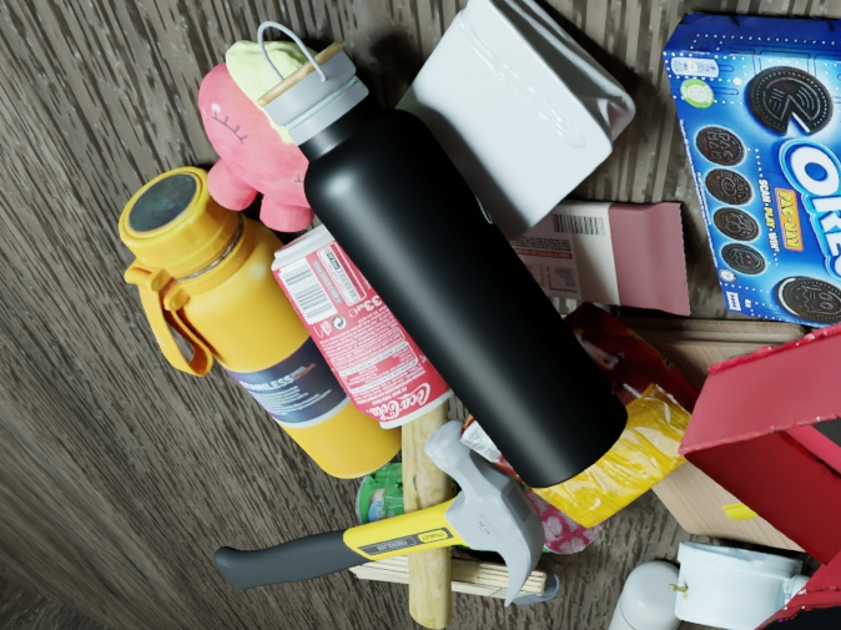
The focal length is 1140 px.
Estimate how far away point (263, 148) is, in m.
0.534
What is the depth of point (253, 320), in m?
0.673
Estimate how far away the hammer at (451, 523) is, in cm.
77.9
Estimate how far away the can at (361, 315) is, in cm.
59.6
